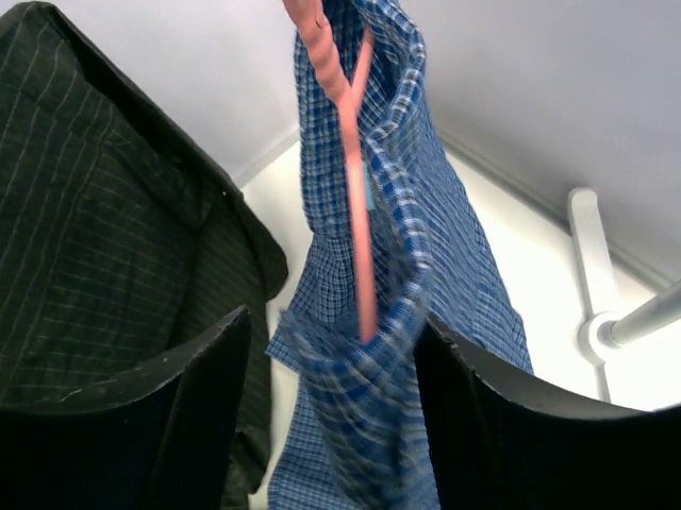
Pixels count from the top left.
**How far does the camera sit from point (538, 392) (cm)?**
around 7.8 centimeters

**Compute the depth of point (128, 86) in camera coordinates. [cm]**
around 31.6 centimeters

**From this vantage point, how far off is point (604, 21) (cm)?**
around 35.3 centimeters

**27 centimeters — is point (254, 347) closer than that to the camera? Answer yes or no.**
no

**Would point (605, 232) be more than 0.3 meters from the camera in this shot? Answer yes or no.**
yes

